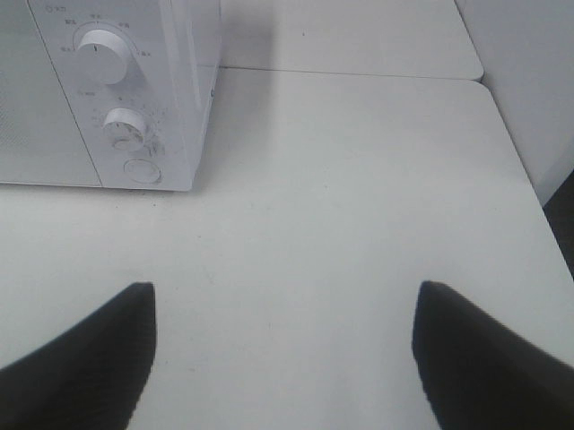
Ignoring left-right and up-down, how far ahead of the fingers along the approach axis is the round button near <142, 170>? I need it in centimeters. 33.0 centimeters
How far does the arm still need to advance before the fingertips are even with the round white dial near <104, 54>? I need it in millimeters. 244 millimeters
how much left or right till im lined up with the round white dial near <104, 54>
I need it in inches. 5.0 inches to the left
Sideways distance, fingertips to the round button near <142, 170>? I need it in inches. 5.4 inches to the left
